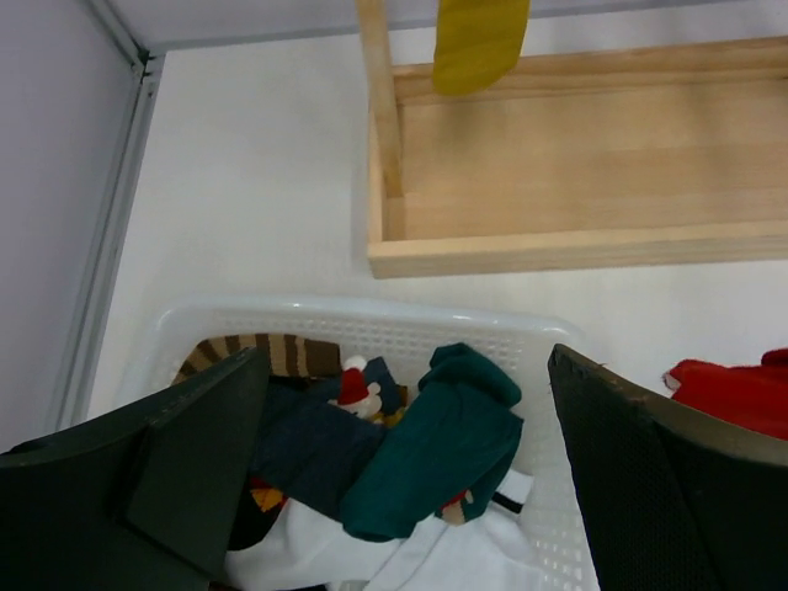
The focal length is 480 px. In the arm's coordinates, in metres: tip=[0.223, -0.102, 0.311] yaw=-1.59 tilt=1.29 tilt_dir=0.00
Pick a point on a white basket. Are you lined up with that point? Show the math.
White basket: pixel (403, 333)
Going straight down, the gripper lands at: (424, 446)
Error right in the image ≈ -0.016 m
Error up in the image ≈ 0.087 m
Image right, in the arm's axes = (cos(yaw), sin(yaw)) = (cos(-1.59), sin(-1.59)) = (-0.019, -1.000)
Image up, in the arm's axes = (-sin(yaw), cos(yaw)) = (1.000, -0.019)
Move = error right × image right + error up × image up = -0.016 × (-0.019, -1.000) + 0.087 × (1.000, -0.019) = (0.087, 0.014) m
Target = tip + move = (0.223, -0.102) + (0.087, 0.014) = (0.310, -0.088) m
Distance to move = √(0.087² + 0.014²) = 0.088 m
Lined up (within 0.02 m)? 0.088 ≥ 0.02, so no
